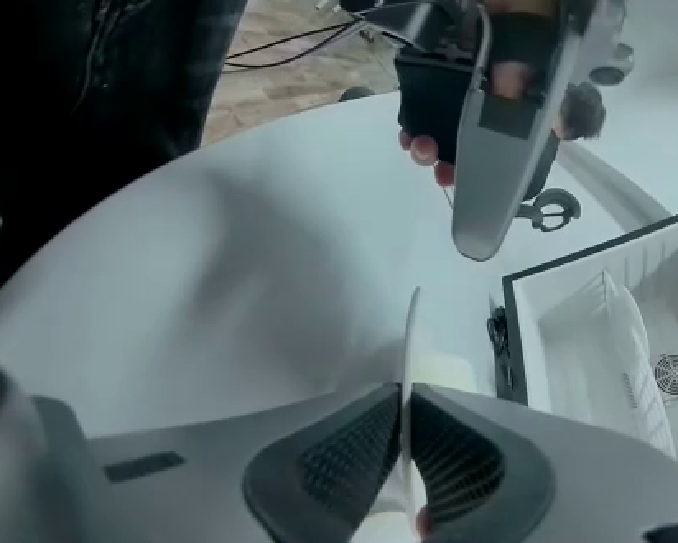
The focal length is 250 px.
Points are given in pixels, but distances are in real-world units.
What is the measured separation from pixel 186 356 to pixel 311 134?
21.4 centimetres

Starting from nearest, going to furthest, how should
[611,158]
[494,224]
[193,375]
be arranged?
1. [494,224]
2. [193,375]
3. [611,158]

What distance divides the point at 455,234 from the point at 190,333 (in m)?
0.14

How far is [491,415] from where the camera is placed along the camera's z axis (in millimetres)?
64

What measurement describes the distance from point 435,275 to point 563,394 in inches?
15.91

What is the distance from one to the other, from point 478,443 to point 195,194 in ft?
0.58

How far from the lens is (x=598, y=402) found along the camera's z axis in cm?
27.5

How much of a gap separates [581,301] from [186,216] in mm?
616

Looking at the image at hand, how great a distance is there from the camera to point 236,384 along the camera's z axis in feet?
0.43

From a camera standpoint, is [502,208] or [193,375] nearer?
[502,208]

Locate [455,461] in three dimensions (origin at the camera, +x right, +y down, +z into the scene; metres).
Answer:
(0.034, 0.064, 0.064)

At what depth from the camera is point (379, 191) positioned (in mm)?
283

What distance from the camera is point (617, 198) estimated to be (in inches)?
31.00

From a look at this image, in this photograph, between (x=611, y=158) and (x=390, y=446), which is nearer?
(x=390, y=446)

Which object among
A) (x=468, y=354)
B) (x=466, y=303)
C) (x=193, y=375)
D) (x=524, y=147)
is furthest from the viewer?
(x=466, y=303)

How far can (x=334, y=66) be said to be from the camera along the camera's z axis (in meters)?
1.55

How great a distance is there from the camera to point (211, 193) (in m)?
0.15

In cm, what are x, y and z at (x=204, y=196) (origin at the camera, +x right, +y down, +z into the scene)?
(-8.3, -4.4, 14.7)

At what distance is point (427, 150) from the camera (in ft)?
0.38

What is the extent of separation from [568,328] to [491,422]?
0.58 meters

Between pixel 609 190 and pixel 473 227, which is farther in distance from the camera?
pixel 609 190

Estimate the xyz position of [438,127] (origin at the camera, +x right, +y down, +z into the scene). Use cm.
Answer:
(5.1, -8.1, 11.7)

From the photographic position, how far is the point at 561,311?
15.16 inches
